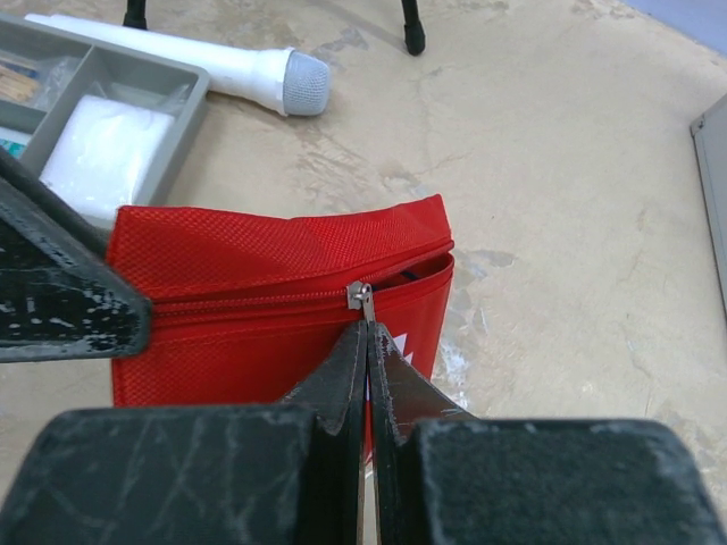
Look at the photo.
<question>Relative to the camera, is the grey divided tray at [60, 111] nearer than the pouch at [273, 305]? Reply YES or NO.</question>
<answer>NO</answer>
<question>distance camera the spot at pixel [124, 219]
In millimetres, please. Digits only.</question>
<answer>96</answer>
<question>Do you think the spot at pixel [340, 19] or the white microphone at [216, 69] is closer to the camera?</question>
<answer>white microphone at [216, 69]</answer>
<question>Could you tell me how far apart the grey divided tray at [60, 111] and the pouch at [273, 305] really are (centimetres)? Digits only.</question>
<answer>28.9</answer>
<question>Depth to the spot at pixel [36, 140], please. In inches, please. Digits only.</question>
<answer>11.5</answer>
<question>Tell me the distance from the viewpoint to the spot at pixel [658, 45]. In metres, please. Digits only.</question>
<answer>0.466</answer>
